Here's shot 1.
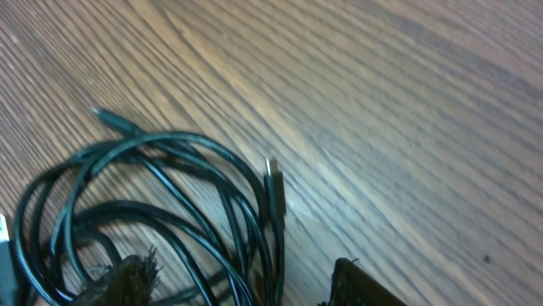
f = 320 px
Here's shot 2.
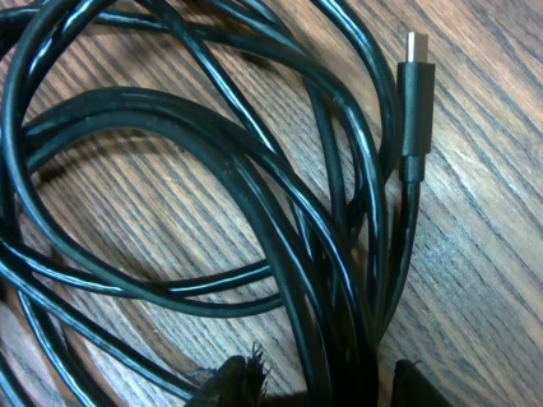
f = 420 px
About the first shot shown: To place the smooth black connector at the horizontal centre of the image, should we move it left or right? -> Right
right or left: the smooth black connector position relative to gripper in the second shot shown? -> Right
